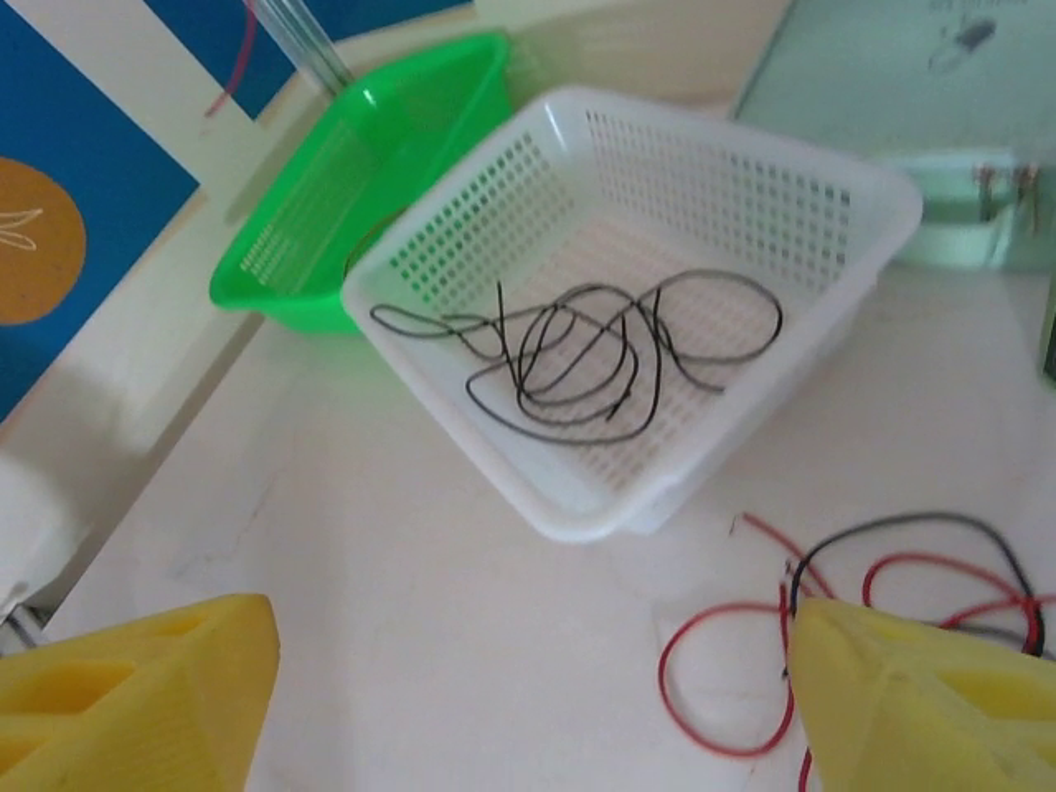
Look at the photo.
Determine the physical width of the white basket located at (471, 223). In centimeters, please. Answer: The white basket located at (471, 223): about 26.4 centimeters.
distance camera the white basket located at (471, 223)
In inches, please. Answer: 21.9 inches.
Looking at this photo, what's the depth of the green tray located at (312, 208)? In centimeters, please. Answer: Roughly 76.1 centimeters from the viewpoint.
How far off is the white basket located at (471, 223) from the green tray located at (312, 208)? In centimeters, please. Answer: Straight line: 29.8 centimeters.
